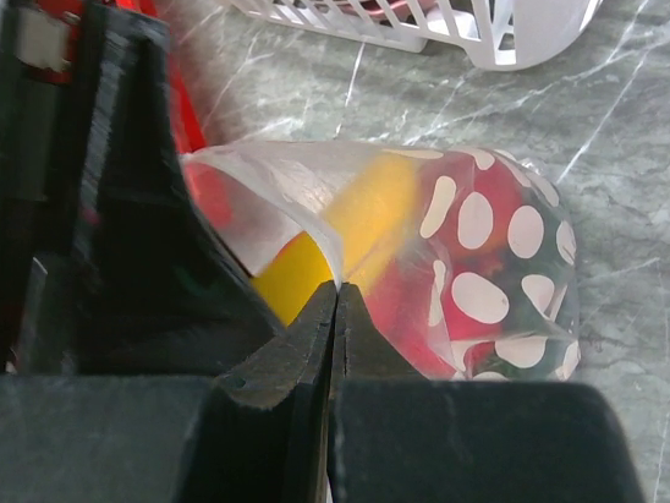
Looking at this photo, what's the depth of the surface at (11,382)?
36 mm

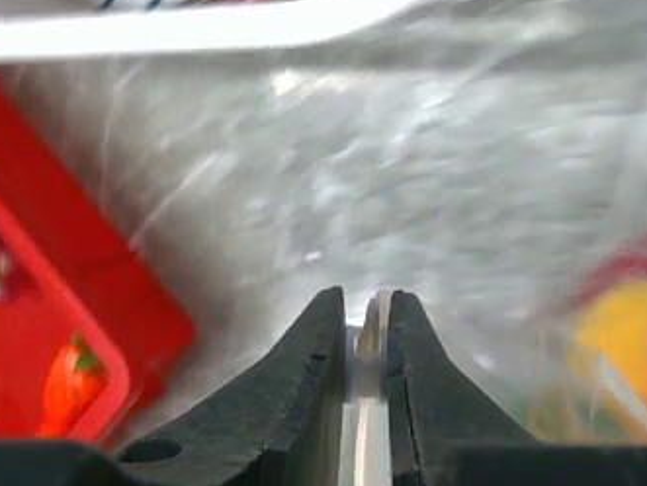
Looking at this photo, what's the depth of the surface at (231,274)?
440 mm

